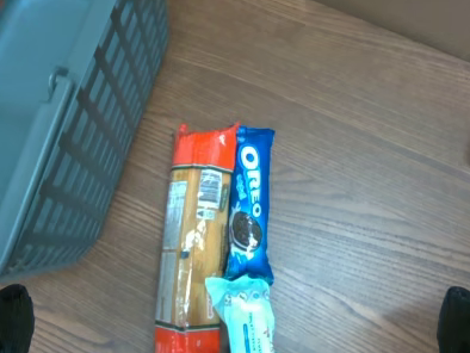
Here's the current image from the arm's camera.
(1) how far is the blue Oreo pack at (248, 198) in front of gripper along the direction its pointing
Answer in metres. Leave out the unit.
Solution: 0.331
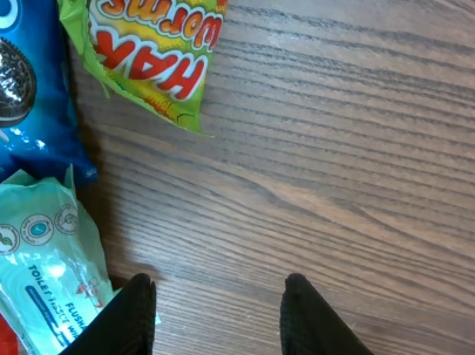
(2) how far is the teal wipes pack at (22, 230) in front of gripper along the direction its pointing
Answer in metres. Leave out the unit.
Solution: 0.070
